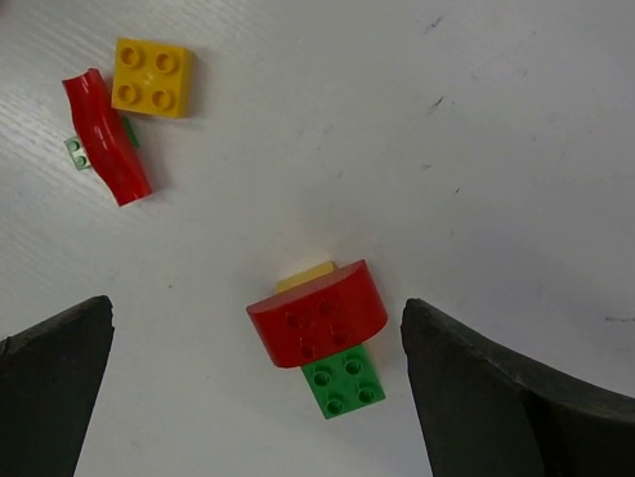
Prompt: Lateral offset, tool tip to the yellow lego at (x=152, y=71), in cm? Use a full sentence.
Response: The TCP must translate sideways to align with the yellow lego at (x=152, y=71), by 5.0cm to the left.

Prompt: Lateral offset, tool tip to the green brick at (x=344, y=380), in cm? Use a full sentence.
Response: The TCP must translate sideways to align with the green brick at (x=344, y=380), by 3.9cm to the right.

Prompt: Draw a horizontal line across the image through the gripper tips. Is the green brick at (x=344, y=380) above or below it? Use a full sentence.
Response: In the image, the green brick at (x=344, y=380) is below the gripper tips.

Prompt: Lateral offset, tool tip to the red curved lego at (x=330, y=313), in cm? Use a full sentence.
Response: The TCP must translate sideways to align with the red curved lego at (x=330, y=313), by 3.1cm to the right.

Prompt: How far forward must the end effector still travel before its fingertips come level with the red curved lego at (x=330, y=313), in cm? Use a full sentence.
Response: Ignoring sideways offset, the red curved lego at (x=330, y=313) is ahead of the fingertips along the approach axis by 4.3cm.

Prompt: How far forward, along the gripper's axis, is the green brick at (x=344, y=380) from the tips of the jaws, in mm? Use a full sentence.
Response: The forward offset of the green brick at (x=344, y=380) from the gripper's fingertips along the tool axis is 24mm.

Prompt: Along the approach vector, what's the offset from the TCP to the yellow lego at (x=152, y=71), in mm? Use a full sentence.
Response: Only counting the approach direction, the yellow lego at (x=152, y=71) is forward of the fingertip plane by 124mm.

